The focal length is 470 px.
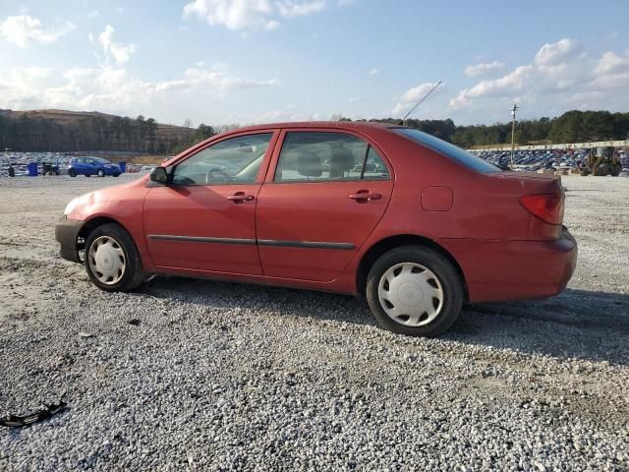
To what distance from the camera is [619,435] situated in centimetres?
232

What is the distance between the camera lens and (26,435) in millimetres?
2346

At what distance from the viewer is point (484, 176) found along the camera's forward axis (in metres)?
3.38

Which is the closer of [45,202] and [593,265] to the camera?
[593,265]

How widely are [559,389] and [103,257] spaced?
410 centimetres

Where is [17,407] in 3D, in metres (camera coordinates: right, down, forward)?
(-1.64, 0.95, 2.60)

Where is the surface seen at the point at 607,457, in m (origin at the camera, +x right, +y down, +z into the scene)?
(1.34, 1.01, 2.15)

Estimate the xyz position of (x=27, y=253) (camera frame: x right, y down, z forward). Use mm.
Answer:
(-4071, 244, 6656)

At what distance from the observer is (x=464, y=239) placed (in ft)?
11.0

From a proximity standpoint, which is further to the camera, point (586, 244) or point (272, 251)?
point (586, 244)

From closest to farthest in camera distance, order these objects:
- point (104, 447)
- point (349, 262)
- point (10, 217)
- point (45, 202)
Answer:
1. point (104, 447)
2. point (349, 262)
3. point (10, 217)
4. point (45, 202)

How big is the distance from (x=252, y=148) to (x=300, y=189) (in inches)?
28.3

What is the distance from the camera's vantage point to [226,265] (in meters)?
4.21

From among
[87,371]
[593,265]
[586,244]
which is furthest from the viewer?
[586,244]

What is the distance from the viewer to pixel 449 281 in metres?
3.41

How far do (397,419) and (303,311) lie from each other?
1.83 m

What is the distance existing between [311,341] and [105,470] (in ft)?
5.57

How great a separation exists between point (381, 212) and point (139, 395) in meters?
2.05

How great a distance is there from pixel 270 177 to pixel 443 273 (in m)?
1.64

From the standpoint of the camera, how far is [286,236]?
386cm

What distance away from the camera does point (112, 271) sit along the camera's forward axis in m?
4.69

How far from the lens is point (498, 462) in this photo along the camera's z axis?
2123 mm

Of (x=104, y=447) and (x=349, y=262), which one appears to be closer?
(x=104, y=447)
